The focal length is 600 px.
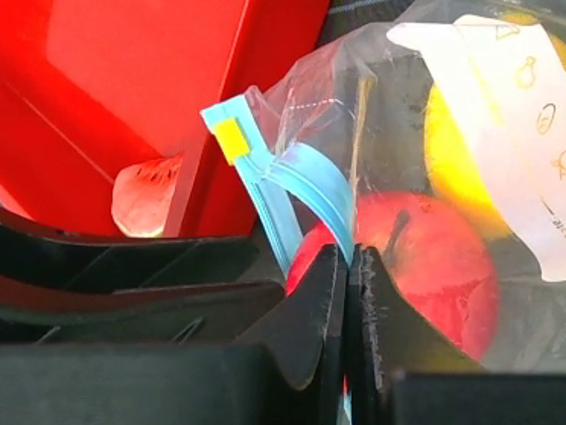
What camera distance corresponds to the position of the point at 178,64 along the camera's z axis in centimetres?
41.4

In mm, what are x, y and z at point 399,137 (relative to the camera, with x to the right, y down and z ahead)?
(36, -23, 181)

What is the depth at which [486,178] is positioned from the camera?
17.0cm

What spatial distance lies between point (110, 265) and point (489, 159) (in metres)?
0.162

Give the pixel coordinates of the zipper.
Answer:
(283, 189)

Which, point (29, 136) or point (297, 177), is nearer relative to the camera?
point (297, 177)

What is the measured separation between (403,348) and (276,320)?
22 mm

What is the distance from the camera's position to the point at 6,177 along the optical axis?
45.5 cm

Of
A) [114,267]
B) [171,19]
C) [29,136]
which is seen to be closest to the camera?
[114,267]

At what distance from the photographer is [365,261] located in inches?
5.08

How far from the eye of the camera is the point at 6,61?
582 mm

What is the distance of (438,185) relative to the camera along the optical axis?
181 mm

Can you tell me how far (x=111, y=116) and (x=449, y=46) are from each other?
0.358 meters

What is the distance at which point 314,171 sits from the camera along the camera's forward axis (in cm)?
14.2

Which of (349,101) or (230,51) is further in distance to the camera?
(230,51)

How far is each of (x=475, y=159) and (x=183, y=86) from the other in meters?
0.283

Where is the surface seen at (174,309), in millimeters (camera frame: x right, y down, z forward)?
(-37, 34, 216)

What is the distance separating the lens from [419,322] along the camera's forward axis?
95mm
